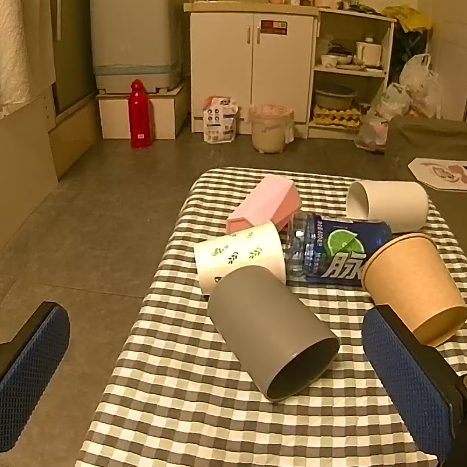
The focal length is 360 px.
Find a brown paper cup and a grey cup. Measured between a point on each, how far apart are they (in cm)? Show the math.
Brown paper cup: pixel (407, 278), depth ≈ 28.0 cm
Grey cup: pixel (280, 343), depth ≈ 23.4 cm
Difference in the image plane ≈ 12.8 cm
Depth difference = 28.0 − 23.4 = 4.6 cm
Straight-line distance = √(difference in the image plane² + depth difference²) = √(12.8² + 4.6²) = 13.6 cm
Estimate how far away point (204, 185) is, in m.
0.562
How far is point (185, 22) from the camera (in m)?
2.010
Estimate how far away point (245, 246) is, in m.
0.334
